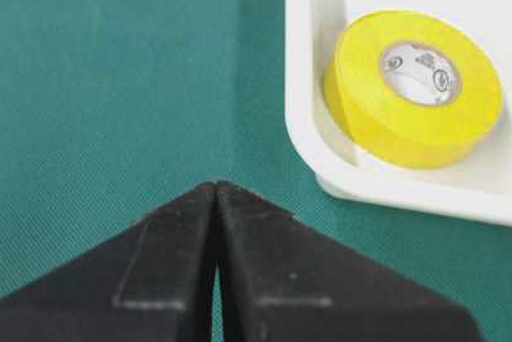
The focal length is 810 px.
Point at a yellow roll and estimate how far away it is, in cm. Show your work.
Location: (413, 88)
Endpoints: (336, 52), (491, 130)
Size in pixels = √((491 - 336)² + (130 - 52)²) = 174 px
Real size ≈ 7.0 cm
Depth = focal length · real size / size in pixels = 810 · 7.0 / 174 = 32.6 cm
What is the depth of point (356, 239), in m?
0.32
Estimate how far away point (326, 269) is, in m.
0.10
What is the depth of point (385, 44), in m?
0.34
